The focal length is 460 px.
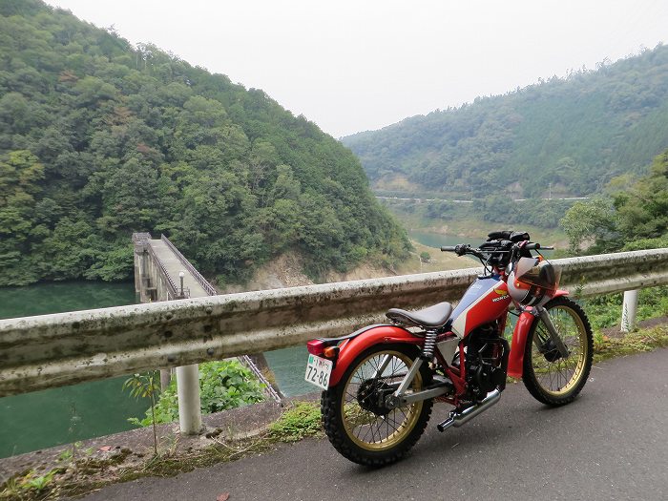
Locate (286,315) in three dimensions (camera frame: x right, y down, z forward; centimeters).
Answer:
(-26, 36, 252)

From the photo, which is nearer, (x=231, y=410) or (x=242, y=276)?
(x=231, y=410)

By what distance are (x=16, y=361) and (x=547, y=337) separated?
109 inches

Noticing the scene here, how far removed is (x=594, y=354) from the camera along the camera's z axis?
3586 mm

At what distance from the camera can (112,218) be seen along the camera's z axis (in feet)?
164

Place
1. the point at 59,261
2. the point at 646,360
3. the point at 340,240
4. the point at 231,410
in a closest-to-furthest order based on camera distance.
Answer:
the point at 231,410 → the point at 646,360 → the point at 59,261 → the point at 340,240

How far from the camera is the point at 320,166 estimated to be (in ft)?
230

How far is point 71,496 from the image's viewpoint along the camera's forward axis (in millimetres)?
1929

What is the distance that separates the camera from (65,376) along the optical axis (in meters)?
1.97

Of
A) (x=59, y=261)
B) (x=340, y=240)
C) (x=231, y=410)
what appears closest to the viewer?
(x=231, y=410)

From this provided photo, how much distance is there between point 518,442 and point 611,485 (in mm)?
447

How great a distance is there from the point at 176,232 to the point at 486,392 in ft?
166

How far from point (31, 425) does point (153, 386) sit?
19956mm

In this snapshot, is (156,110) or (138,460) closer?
(138,460)

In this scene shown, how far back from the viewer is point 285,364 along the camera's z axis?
1037 inches

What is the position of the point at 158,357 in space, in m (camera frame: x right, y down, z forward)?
(-0.82, 0.50, 2.14)

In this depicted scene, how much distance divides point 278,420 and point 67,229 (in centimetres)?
5330

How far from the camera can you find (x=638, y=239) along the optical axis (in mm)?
23094

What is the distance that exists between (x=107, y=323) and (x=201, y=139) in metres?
65.3

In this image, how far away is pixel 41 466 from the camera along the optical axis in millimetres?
2115

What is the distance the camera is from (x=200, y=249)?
49.7 m

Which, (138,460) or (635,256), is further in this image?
(635,256)

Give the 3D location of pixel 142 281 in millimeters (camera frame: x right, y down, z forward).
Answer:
(-16813, 2767, 40000)
